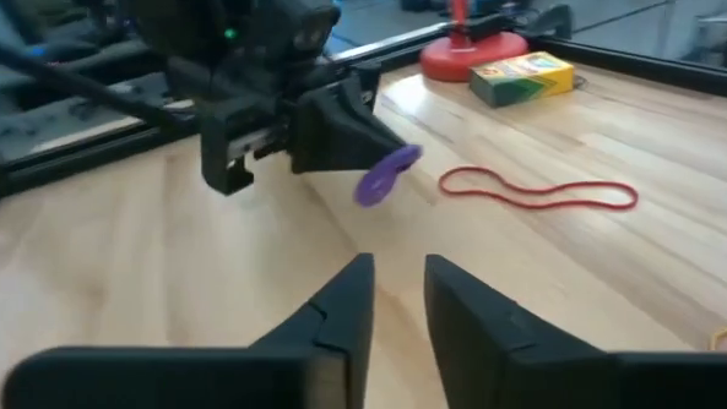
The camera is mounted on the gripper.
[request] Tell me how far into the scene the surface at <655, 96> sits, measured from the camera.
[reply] ~403 millimetres
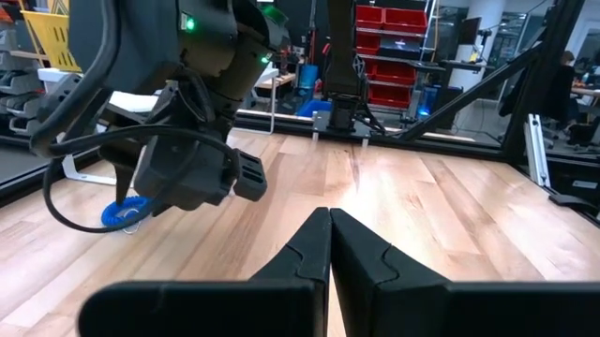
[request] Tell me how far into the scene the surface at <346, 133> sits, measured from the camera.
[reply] ~650 millimetres
